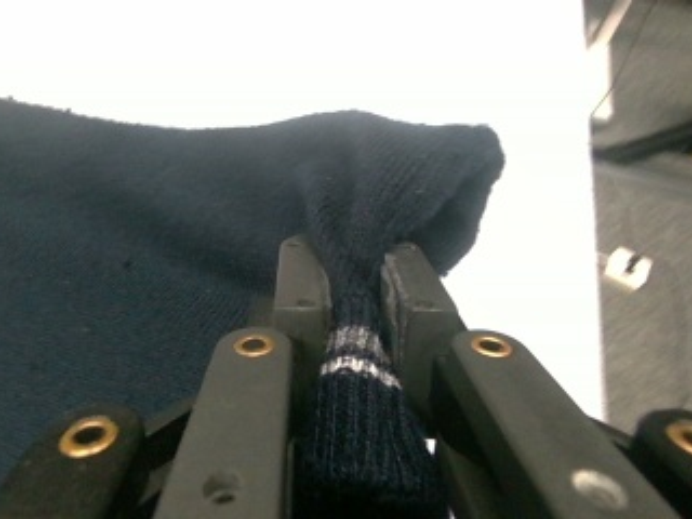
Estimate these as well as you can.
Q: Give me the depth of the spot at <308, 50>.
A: Roughly 24.3 centimeters.
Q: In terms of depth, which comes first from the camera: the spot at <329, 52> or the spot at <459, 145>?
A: The spot at <459, 145> is the nearer one.
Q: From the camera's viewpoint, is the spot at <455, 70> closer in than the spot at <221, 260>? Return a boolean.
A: false
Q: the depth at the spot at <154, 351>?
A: Close to 13.2 centimeters.
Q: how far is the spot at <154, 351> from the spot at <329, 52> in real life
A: I'd say 17.9 centimeters.
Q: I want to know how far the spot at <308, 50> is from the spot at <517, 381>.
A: approx 22.1 centimeters
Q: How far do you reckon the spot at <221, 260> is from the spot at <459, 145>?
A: ~8.5 centimeters
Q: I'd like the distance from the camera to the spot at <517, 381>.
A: Depth: 6.5 centimeters.
